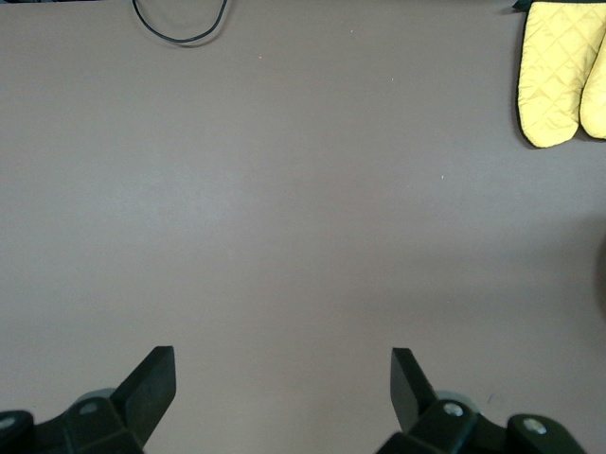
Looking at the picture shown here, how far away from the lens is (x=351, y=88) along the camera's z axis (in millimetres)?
600

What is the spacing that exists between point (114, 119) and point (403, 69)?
19.08 inches

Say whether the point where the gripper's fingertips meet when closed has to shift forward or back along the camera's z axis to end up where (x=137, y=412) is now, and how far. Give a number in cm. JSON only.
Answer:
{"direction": "back", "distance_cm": 4.6}

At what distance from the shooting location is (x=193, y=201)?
1.973ft

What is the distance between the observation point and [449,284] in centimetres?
60.2

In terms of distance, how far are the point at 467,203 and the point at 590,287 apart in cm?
24.7

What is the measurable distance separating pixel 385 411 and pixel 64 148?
2.254 ft

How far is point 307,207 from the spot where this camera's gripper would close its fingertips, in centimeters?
44.8

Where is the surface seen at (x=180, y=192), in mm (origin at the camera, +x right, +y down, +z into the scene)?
(-206, -63, 601)

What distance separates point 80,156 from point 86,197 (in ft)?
0.224

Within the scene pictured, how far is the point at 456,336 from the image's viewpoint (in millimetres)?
603

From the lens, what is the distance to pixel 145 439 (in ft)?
0.416

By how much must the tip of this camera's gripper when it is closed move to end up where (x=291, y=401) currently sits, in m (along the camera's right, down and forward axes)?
(-0.014, 0.220, 0.440)

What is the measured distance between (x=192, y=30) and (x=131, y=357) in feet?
1.803

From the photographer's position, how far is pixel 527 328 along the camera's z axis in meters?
0.603

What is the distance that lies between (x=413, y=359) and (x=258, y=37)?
1.975 ft

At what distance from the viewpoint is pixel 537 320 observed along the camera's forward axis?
60.3cm

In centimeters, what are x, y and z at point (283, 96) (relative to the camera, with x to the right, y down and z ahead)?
(-3.7, -22.0, 60.0)

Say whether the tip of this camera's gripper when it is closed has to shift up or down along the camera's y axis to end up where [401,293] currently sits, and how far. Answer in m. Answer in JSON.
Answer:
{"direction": "down", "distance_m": 0.041}

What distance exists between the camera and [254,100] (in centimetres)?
60.1

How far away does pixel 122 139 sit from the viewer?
60.2 cm

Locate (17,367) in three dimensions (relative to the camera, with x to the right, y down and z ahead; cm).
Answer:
(-47.8, 22.6, 60.4)
